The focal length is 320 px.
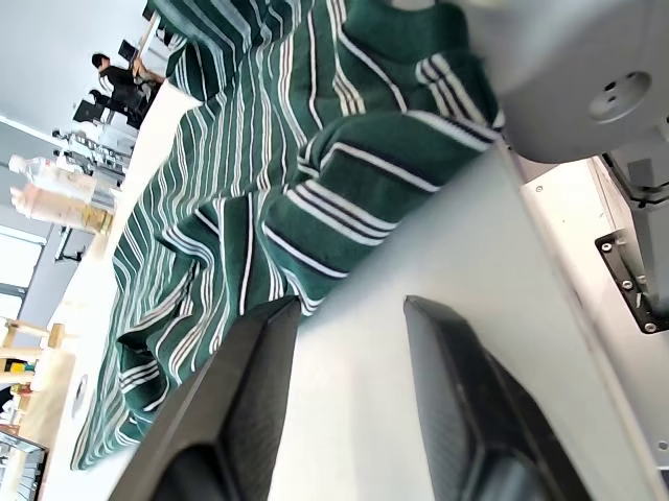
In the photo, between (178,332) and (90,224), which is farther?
(90,224)

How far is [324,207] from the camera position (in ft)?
0.342

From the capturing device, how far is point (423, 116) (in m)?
0.100

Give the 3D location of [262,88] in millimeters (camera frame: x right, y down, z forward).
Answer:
(-57, -132, 227)

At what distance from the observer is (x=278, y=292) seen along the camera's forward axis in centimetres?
14.2

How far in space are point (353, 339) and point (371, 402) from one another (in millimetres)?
24

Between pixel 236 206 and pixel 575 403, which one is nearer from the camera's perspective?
pixel 575 403

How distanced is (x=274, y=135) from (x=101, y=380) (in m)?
0.304

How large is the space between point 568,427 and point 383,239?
7.2cm

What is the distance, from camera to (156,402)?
20.4cm

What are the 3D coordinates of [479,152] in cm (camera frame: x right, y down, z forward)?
(4.5, -4.0, 10.5)

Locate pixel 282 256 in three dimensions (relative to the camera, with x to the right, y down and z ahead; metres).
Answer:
(-0.022, -0.006, 0.115)

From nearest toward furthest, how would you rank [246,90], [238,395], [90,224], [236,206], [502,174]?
[238,395] → [502,174] → [236,206] → [246,90] → [90,224]

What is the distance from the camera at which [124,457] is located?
0.230 meters

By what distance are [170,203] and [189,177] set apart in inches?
1.36

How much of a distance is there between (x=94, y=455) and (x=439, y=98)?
1.195ft

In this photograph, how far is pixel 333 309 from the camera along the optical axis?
0.137 meters

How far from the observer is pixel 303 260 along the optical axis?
0.114 meters

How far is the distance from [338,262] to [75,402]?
1.502ft

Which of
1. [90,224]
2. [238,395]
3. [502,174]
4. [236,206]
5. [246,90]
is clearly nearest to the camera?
[238,395]

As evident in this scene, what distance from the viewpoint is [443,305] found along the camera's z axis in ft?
0.323

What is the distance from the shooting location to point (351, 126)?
10.0cm

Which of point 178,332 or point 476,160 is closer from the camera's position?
point 476,160
